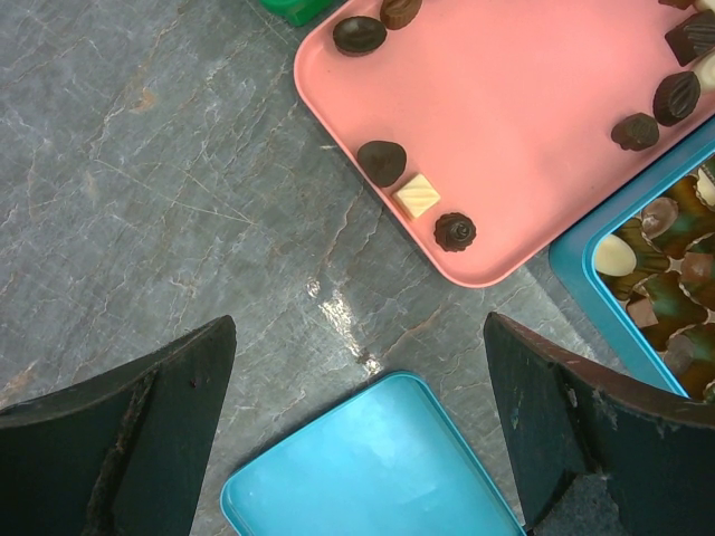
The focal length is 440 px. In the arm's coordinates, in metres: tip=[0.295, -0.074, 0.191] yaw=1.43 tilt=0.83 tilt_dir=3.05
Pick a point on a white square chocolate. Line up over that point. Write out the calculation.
White square chocolate: pixel (418, 195)
Going straight down, the gripper lands at: (373, 283)
Gap right in the image: about 0.032 m
Gap up in the image: about 0.062 m
Image right, in the arm's axes = (cos(yaw), sin(yaw)) = (cos(1.43), sin(1.43)) = (0.140, 0.990)
Image up, in the arm's axes = (-sin(yaw), cos(yaw)) = (-0.990, 0.140)
Move = gap right * image right + gap up * image up = 0.032 * (0.140, 0.990) + 0.062 * (-0.990, 0.140) = (-0.057, 0.040) m
Goal = tip + move = (0.295, -0.074) + (-0.057, 0.040) = (0.238, -0.034) m
Length of the move = sqrt((-0.057)^2 + 0.040^2) = 0.070 m
Lined up before the move (within 0.02 m)? 0.070 >= 0.02, so no
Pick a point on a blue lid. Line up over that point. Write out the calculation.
Blue lid: pixel (369, 469)
Going straight down, the gripper lands at: (373, 283)
Gap right in the image: about -0.004 m
Gap up in the image: about -0.145 m
Image right, in the arm's axes = (cos(yaw), sin(yaw)) = (cos(1.43), sin(1.43)) = (0.140, 0.990)
Image up, in the arm's axes = (-sin(yaw), cos(yaw)) = (-0.990, 0.140)
Move = gap right * image right + gap up * image up = -0.004 * (0.140, 0.990) + (-0.145) * (-0.990, 0.140) = (0.143, -0.024) m
Goal = tip + move = (0.295, -0.074) + (0.143, -0.024) = (0.438, -0.098) m
Length of the move = sqrt(0.143^2 + (-0.024)^2) = 0.145 m
Lined up before the move (within 0.02 m)? 0.145 >= 0.02, so no
